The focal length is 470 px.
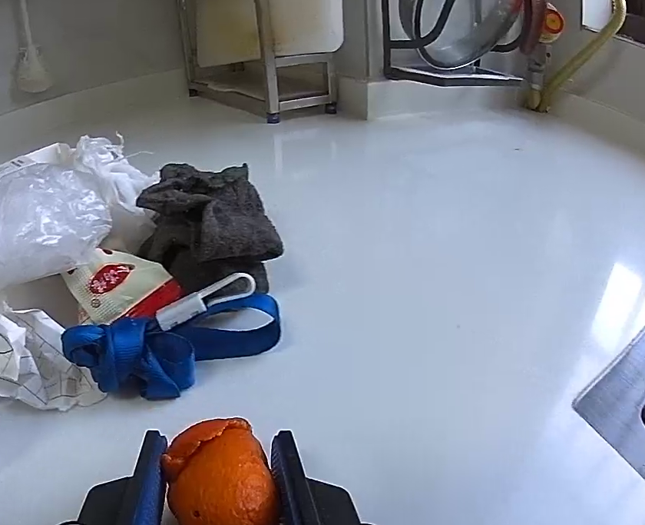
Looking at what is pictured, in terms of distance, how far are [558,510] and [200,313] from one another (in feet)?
0.447

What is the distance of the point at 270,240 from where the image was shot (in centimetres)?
18.4

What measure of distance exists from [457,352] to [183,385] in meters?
0.104

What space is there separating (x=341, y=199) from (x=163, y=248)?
0.139 metres

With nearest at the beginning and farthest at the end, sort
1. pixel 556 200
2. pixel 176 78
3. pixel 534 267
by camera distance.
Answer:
1. pixel 534 267
2. pixel 556 200
3. pixel 176 78

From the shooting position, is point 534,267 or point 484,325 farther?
point 534,267

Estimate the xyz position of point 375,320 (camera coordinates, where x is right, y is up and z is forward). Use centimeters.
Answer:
(2.2, -2.3, 19.3)

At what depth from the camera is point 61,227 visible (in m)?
0.144

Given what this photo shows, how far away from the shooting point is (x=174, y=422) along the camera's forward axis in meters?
0.142

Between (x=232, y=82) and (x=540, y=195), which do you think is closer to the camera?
(x=540, y=195)

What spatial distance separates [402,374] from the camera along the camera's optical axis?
6.55 inches

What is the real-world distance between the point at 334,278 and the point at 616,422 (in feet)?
0.456

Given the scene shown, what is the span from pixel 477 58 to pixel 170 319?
1.593 ft

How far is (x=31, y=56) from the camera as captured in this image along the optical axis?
45.5cm

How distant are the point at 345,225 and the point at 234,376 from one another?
12.6 centimetres

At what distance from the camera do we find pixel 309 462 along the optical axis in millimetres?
133

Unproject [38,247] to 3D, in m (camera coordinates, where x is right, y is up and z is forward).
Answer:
(-0.093, 0.008, 0.137)

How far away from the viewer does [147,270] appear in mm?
174

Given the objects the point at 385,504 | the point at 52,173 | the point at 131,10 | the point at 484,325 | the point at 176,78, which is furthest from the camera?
the point at 176,78

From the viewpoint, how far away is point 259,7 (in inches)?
15.29

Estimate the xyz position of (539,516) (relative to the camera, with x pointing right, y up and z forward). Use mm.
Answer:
(70, -71, 117)

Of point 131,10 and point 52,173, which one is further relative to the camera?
point 131,10

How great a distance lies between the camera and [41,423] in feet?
0.447
